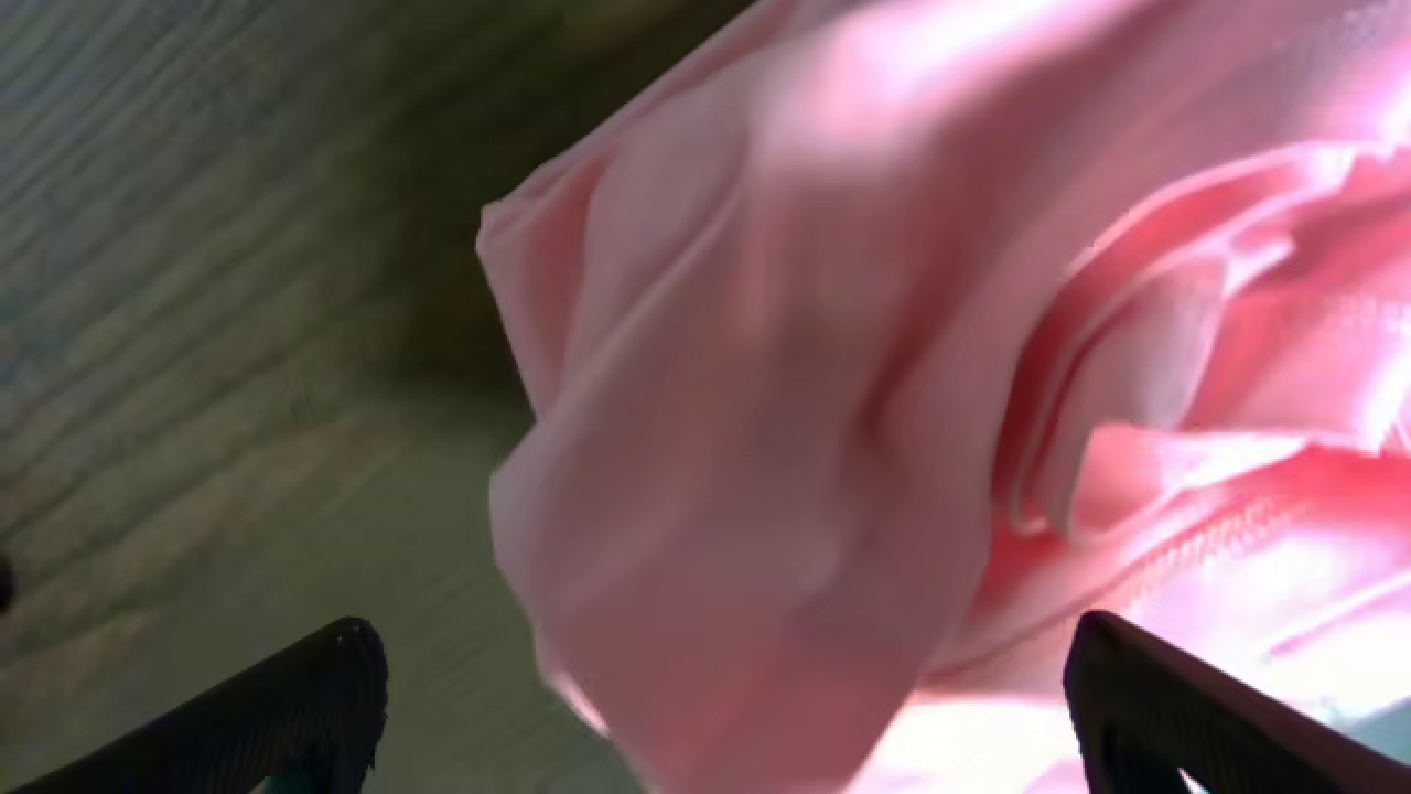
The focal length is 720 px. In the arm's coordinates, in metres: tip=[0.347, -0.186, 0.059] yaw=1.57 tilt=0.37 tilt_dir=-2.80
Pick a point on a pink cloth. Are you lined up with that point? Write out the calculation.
Pink cloth: pixel (953, 283)
Going straight down, the gripper lands at: (711, 631)
Error right in the picture ≈ 0.032 m
Error up in the picture ≈ 0.049 m
Picture right, in the arm's axes = (cos(yaw), sin(yaw)) = (cos(1.57), sin(1.57)) = (0.001, 1.000)
Picture up, in the arm's axes = (-sin(yaw), cos(yaw)) = (-1.000, 0.001)
Move = error right × picture right + error up × picture up = 0.032 × (0.001, 1.000) + 0.049 × (-1.000, 0.001) = (-0.049, 0.032) m
Goal = tip + move = (0.347, -0.186) + (-0.049, 0.032) = (0.298, -0.154) m
Length of the move = √((-0.049)² + 0.032²) = 0.059 m
Lined up (within 0.02 m)? 0.059 ≥ 0.02, so no
